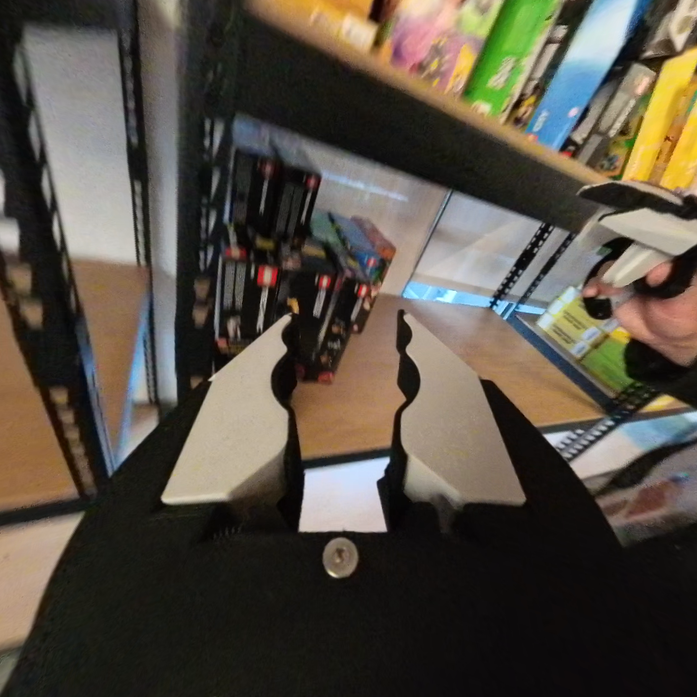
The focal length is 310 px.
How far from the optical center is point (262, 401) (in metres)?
0.086

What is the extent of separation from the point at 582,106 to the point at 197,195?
21.81 inches

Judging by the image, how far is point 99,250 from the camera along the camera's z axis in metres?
0.769

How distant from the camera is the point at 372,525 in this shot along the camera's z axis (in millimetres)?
1101

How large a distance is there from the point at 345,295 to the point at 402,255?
0.651 metres

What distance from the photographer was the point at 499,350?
1.098 m

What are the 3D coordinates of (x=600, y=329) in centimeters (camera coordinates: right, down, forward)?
(98.2, -7.7, 119.3)

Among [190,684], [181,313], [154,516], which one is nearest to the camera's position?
[190,684]

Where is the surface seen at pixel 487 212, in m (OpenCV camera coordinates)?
(0.522, -0.509, 1.135)

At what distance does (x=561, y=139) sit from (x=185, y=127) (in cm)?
53.8

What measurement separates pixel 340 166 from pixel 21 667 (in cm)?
97.6

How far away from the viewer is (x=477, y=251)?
4.090 feet

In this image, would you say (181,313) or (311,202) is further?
(311,202)

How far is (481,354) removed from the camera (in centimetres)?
103.2

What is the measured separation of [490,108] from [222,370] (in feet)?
1.842

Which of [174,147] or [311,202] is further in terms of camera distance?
[174,147]

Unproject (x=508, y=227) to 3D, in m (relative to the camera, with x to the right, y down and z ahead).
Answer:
(0.638, -0.483, 1.207)

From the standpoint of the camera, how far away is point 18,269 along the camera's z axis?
0.716 feet

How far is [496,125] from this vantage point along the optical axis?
0.268 m

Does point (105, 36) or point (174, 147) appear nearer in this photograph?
point (105, 36)

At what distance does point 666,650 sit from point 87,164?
104.8cm

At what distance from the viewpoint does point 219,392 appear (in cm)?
9.0

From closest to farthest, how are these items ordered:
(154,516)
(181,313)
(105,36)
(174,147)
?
(154,516) → (181,313) → (105,36) → (174,147)
